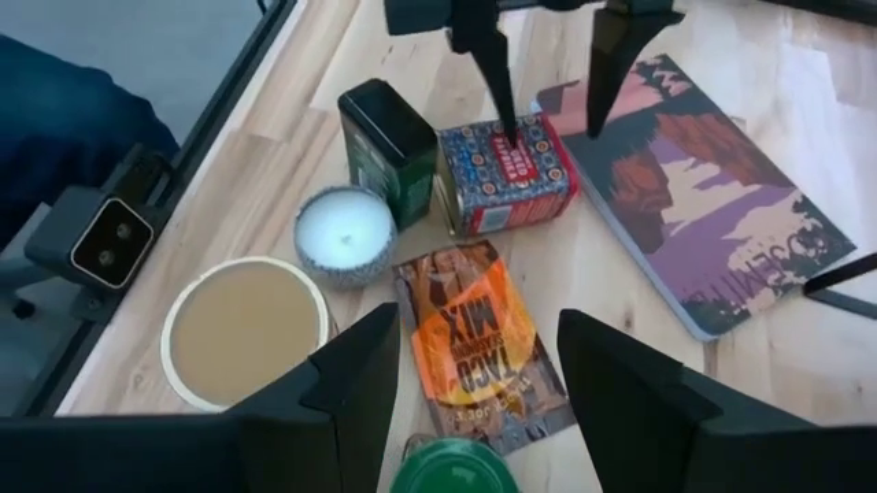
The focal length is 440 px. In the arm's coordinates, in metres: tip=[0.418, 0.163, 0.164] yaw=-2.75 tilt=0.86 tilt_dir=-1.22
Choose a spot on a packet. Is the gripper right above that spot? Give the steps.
Packet: pixel (495, 392)
Spot straight below the gripper: (444, 419)
Error right in the image ~ 0.029 m
Error up in the image ~ 0.016 m
Image right, in the arm's axes = (cos(yaw), sin(yaw)) = (cos(-2.75), sin(-2.75)) = (-0.924, -0.382)
Image up, in the arm's axes = (-sin(yaw), cos(yaw)) = (0.382, -0.924)
Move = error right * image right + error up * image up = 0.029 * (-0.924, -0.382) + 0.016 * (0.382, -0.924) = (-0.021, -0.026) m
Goal = tip + move = (0.418, 0.163) + (-0.021, -0.026) = (0.397, 0.137) m
Length of the move = sqrt((-0.021)**2 + (-0.026)**2) = 0.033 m
Lined up (within 0.02 m)? 0.033 >= 0.02, so no
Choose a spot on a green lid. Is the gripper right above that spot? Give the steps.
Green lid: pixel (455, 464)
Spot straight below the gripper: (444, 419)
Error right in the image ~ -0.003 m
Error up in the image ~ -0.028 m
Image right, in the arm's axes = (cos(yaw), sin(yaw)) = (cos(-2.75), sin(-2.75)) = (-0.924, -0.382)
Image up, in the arm's axes = (-sin(yaw), cos(yaw)) = (0.382, -0.924)
Move = error right * image right + error up * image up = -0.003 * (-0.924, -0.382) + (-0.028) * (0.382, -0.924) = (-0.008, 0.027) m
Goal = tip + move = (0.418, 0.163) + (-0.008, 0.027) = (0.410, 0.190) m
Length of the move = sqrt((-0.008)**2 + 0.027**2) = 0.028 m
Lined up (within 0.02 m)? 0.028 >= 0.02, so no
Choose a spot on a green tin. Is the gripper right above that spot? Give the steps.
Green tin: pixel (388, 132)
Spot straight below the gripper: (444, 419)
Error right in the image ~ -0.036 m
Error up in the image ~ 0.133 m
Image right, in the arm's axes = (cos(yaw), sin(yaw)) = (cos(-2.75), sin(-2.75)) = (-0.924, -0.382)
Image up, in the arm's axes = (-sin(yaw), cos(yaw)) = (0.382, -0.924)
Move = error right * image right + error up * image up = -0.036 * (-0.924, -0.382) + 0.133 * (0.382, -0.924) = (0.084, -0.109) m
Goal = tip + move = (0.418, 0.163) + (0.084, -0.109) = (0.502, 0.054) m
Length of the move = sqrt(0.084**2 + (-0.109)**2) = 0.138 m
Lined up (within 0.02 m)? 0.138 >= 0.02, so no
